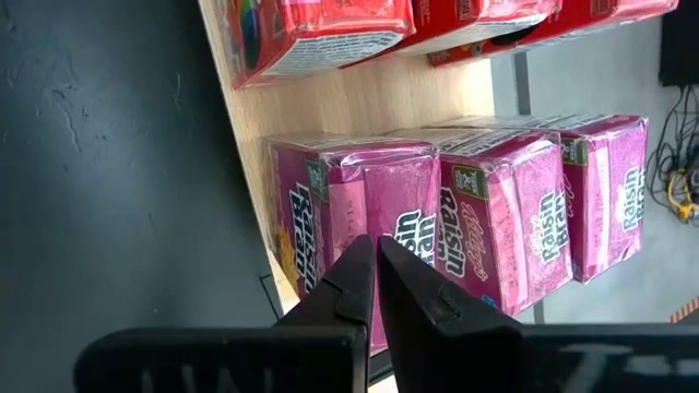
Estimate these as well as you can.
I'd like the distance from the camera to the frontmost Raisin Bran box near x=327, y=207. Round it. Tell me briefly.
Answer:
Roughly 5 inches.
dist the point at x=261, y=91 to the frontmost Raisin Bran box near x=327, y=207? Round it. Tell me briefly.
Answer:
I'd say 5 inches.
Identify whichever of the point at x=261, y=91 and the point at x=133, y=44 lies farther from the camera. Tell me briefly.
Answer:
The point at x=133, y=44, I'd say.
What depth does the camera see the point at x=214, y=32 at? Round it. Tell me briefly.
Answer:
I'd estimate 8 inches.
What depth would a depth sensor at the camera report for the point at x=250, y=72? Round it. Tell me briefly.
Answer:
6 inches from the camera.
